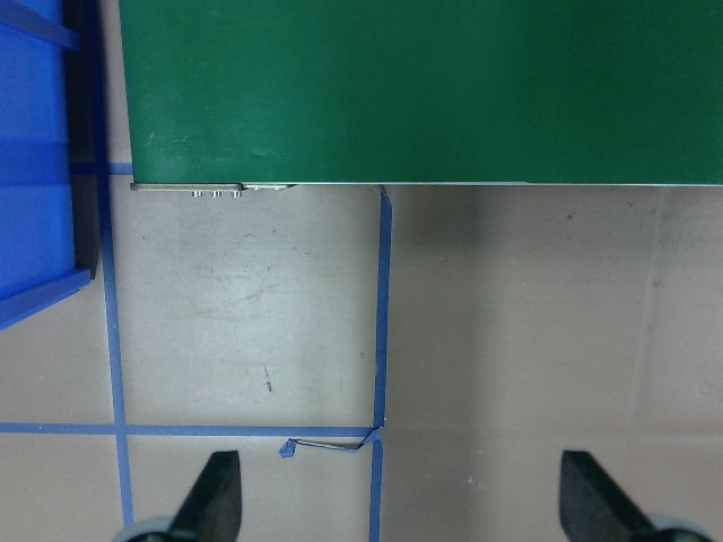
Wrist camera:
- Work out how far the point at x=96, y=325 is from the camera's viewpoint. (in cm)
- roughly 46.6 cm
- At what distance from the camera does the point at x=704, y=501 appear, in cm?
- roughly 51.8 cm
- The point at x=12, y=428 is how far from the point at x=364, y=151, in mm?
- roughly 414 mm
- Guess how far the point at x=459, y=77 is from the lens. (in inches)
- roughly 14.4 in
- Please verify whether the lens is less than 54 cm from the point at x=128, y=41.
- yes
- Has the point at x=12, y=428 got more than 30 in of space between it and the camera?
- no
